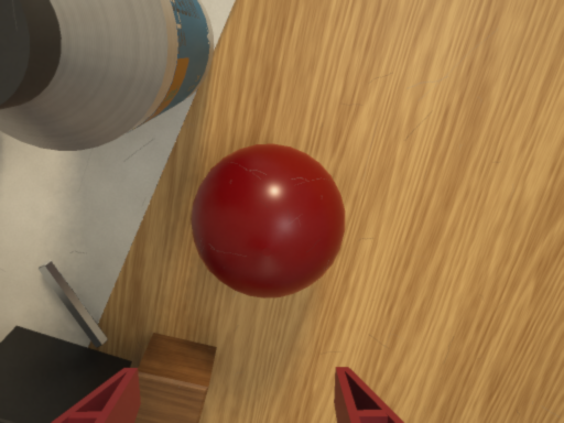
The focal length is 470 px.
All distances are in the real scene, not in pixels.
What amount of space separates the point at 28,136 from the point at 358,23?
14.9 cm

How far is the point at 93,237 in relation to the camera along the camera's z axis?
243 mm

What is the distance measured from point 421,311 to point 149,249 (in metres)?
0.15

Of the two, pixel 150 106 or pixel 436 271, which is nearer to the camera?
pixel 150 106

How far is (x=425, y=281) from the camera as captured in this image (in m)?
0.26

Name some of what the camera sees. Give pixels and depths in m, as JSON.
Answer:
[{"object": "ball", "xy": [268, 220], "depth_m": 0.174}, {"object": "bottle", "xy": [97, 66], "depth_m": 0.108}, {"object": "block", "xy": [174, 380], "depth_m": 0.232}]

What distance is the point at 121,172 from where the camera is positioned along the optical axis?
23.2 centimetres

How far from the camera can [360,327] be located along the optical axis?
26.4cm

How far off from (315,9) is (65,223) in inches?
6.30

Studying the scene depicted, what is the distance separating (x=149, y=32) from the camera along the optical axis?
11.7 centimetres

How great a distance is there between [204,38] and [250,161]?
0.168 ft

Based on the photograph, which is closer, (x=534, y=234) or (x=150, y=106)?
(x=150, y=106)

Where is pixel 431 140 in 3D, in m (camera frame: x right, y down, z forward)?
(0.073, -0.035, 0.230)

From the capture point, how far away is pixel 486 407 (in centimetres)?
28.3

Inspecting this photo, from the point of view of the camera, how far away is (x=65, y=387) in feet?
0.77

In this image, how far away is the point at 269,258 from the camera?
0.18 meters

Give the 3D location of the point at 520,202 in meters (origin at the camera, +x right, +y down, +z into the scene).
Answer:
(0.121, -0.005, 0.241)

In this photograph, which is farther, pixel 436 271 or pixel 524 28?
pixel 436 271
